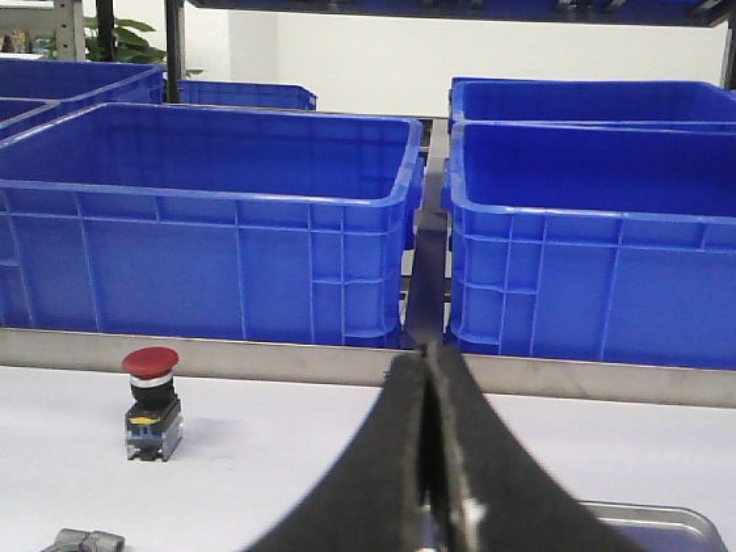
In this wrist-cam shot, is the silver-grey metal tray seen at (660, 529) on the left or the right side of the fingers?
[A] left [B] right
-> [B] right
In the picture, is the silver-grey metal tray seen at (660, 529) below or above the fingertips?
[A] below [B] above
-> [A] below
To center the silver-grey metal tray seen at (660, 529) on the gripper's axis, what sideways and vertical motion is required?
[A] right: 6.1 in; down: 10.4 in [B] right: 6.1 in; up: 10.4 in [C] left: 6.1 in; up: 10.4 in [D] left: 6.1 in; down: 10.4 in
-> [A] right: 6.1 in; down: 10.4 in
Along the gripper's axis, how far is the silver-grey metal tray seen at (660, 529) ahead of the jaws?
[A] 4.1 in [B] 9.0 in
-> [B] 9.0 in
